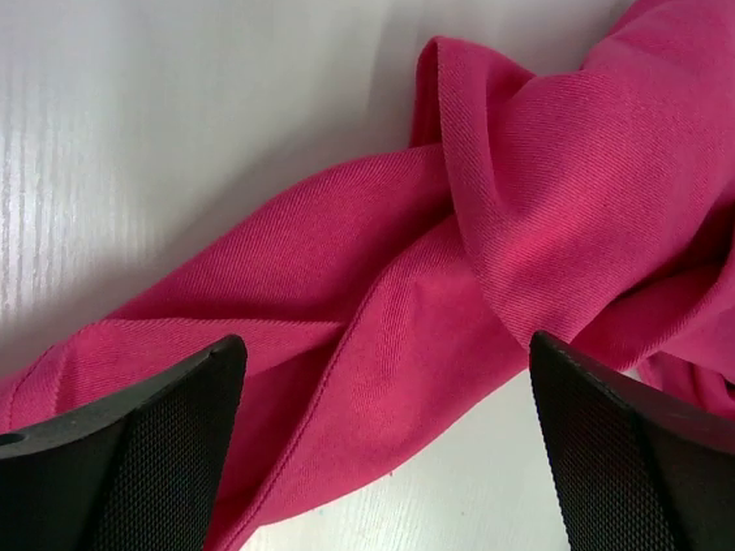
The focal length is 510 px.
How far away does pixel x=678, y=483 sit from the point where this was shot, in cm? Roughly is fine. 7
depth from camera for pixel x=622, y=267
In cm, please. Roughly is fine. 22
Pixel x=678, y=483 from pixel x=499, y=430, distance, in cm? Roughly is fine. 30
